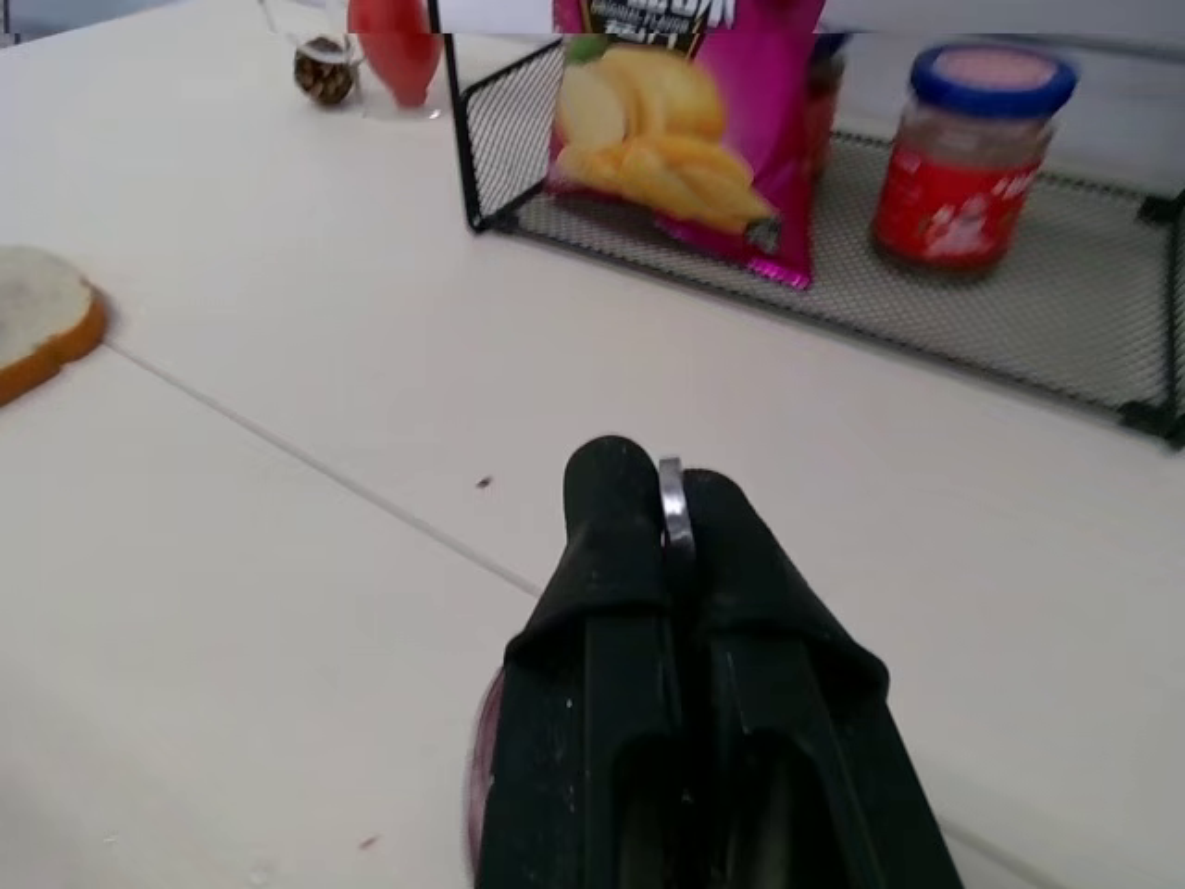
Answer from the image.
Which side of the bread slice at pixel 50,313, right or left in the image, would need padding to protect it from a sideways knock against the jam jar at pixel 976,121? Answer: right
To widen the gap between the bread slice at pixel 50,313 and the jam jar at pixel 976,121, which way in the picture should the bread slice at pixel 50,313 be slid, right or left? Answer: left
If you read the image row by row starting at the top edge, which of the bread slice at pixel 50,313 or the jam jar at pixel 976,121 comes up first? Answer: the jam jar
